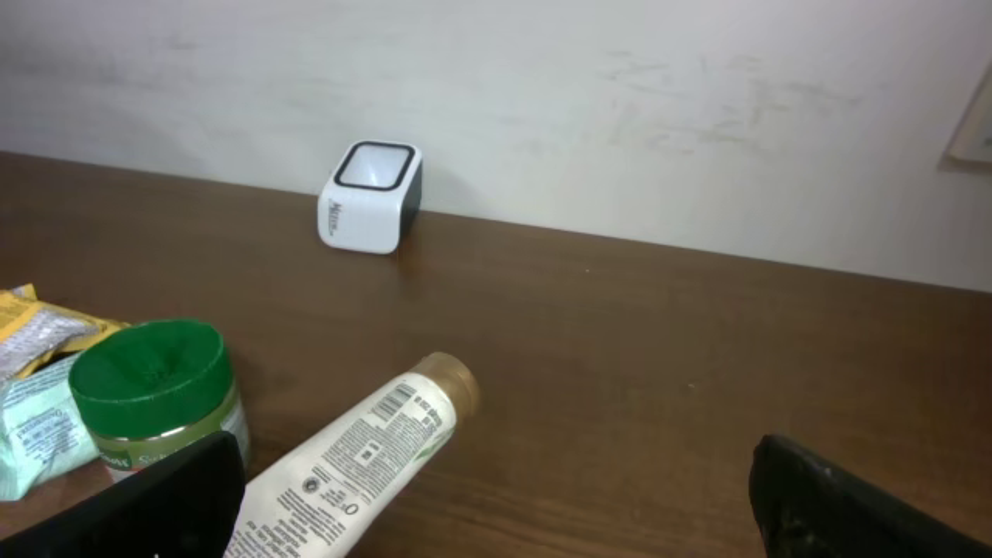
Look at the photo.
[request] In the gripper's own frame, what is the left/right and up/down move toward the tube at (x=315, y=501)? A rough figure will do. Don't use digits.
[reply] Eight centimetres left and twelve centimetres down.
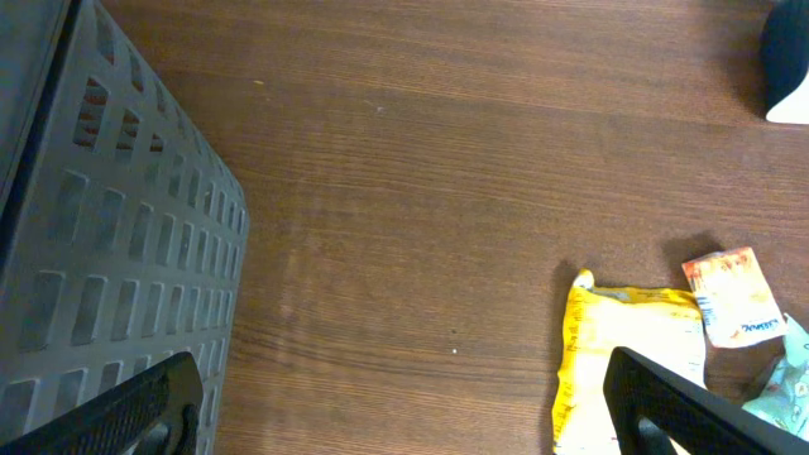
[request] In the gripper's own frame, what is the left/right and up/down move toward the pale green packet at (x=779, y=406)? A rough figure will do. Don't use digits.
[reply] Thirty centimetres right and twenty centimetres down.
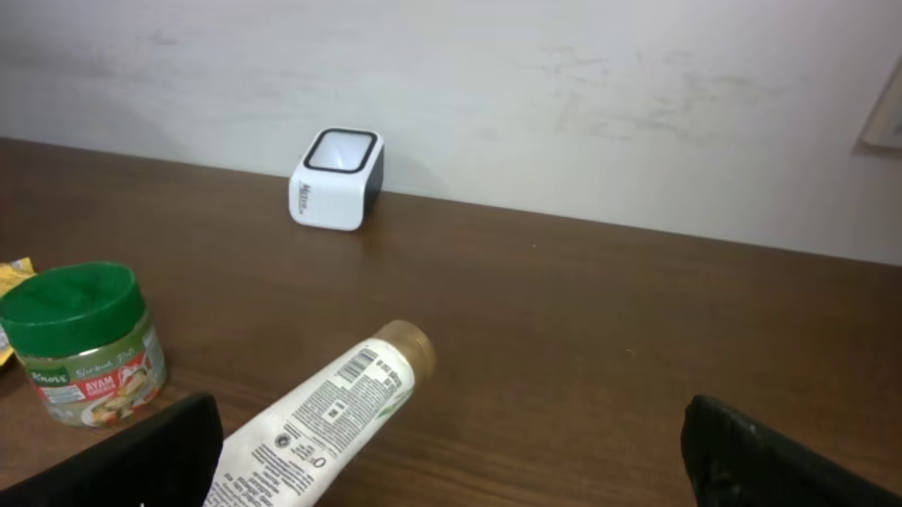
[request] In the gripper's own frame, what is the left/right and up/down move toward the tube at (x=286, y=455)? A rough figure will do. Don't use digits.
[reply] Eight centimetres left and twelve centimetres down.
